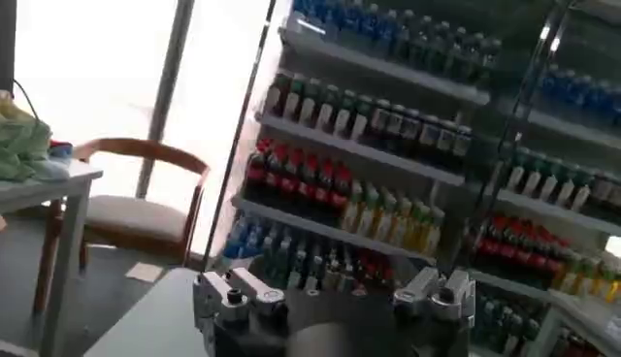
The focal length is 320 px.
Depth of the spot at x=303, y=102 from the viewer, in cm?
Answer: 128.8 cm
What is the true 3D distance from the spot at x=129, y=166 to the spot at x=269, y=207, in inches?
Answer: 44.4 in
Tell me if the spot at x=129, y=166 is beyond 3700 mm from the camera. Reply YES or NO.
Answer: NO
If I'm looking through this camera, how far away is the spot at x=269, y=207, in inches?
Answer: 51.4 in
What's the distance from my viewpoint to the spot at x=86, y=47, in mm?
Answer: 1830 mm
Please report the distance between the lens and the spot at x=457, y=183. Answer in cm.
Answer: 131.7 cm
